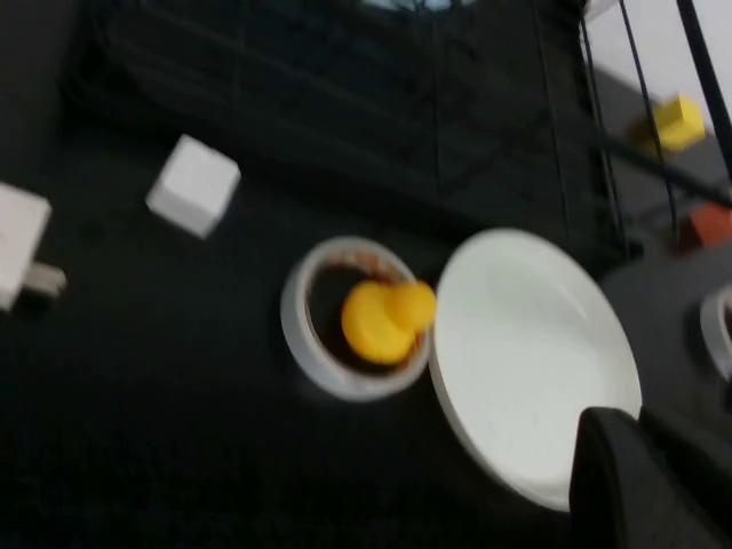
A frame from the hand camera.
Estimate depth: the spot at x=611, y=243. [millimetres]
570 millimetres.
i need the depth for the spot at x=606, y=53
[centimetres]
75 centimetres.
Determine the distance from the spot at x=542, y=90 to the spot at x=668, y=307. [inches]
9 inches.
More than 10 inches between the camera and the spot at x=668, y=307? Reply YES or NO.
YES.
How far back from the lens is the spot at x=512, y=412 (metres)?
0.46 metres.
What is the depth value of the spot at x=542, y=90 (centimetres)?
64 centimetres.
